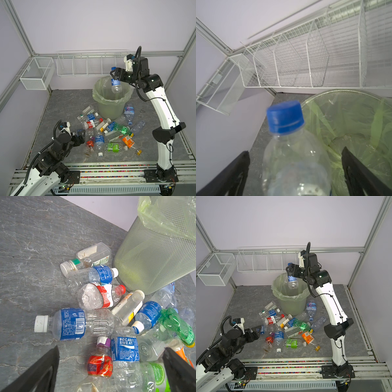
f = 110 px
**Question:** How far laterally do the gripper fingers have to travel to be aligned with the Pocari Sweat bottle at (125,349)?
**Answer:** 1.7 inches right.

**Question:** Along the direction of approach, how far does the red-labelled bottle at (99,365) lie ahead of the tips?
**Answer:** 3.1 inches.

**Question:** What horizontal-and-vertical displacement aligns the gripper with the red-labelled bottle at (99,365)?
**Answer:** 0.6 inches left / 5.5 inches down.

